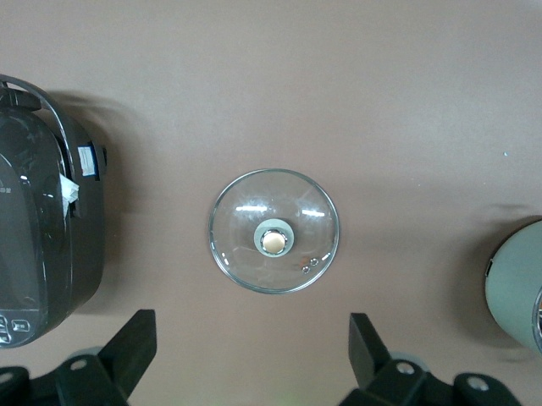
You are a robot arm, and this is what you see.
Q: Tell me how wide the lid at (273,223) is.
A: 239 millimeters
